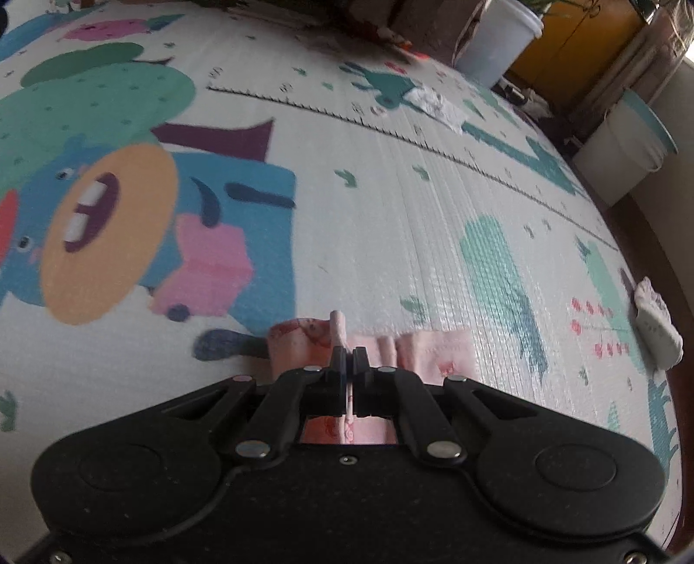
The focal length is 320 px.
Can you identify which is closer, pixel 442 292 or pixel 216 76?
pixel 442 292

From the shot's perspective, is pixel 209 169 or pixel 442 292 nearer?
pixel 209 169

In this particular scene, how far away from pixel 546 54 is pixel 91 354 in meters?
1.745

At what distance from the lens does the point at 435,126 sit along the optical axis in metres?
0.466

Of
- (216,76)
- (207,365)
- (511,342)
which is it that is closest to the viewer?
(207,365)

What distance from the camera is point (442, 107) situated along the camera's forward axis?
537mm

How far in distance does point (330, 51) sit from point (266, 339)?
1.871 feet

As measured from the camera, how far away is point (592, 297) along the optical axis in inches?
16.21

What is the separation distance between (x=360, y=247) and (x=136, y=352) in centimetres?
18.0

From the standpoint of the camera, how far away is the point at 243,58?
37.5cm

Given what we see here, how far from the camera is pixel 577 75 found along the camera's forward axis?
105.5 centimetres

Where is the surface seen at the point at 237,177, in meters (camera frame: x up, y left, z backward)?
(0.084, 0.091, -0.245)

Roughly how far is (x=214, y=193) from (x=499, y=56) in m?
1.106

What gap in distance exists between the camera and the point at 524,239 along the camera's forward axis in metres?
0.390

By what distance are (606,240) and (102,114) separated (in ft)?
3.310

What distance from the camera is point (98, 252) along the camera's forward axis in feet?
0.534

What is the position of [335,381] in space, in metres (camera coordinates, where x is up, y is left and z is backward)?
(-0.034, 0.005, -0.103)

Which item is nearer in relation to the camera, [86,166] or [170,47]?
[86,166]

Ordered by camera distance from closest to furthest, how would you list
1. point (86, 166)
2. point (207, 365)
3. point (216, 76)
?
1. point (207, 365)
2. point (86, 166)
3. point (216, 76)

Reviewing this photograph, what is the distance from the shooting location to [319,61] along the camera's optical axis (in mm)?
453

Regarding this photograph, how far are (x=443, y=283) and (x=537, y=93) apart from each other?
149.0 cm

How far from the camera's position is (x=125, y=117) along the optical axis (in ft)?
0.756

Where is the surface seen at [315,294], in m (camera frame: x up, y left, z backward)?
(-0.010, 0.023, -0.216)
